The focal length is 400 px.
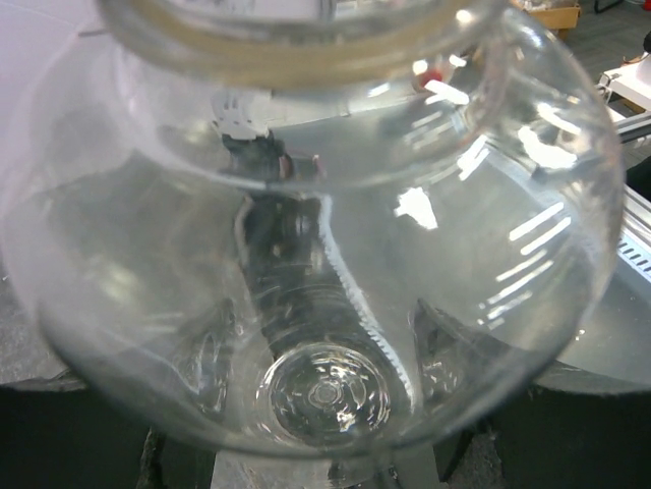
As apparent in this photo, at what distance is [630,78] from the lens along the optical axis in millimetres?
731

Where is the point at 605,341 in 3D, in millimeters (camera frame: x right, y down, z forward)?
(318, 110, 457)

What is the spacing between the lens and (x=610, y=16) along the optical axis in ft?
9.673

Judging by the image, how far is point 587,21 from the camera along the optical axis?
2.909m

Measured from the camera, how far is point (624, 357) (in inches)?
17.52

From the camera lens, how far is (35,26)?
0.594 m

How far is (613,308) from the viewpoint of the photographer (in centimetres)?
48.5

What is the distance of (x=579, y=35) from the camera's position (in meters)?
2.773

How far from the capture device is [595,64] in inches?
97.83

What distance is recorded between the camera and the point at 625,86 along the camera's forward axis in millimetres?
725
